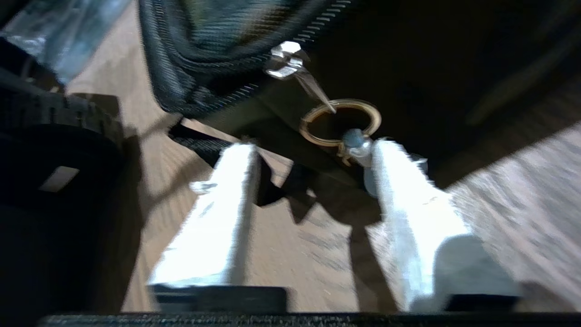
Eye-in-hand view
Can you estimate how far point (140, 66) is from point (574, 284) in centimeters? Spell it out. Fifty-six centimetres
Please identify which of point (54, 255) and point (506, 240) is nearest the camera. Point (506, 240)
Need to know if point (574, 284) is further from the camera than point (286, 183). No
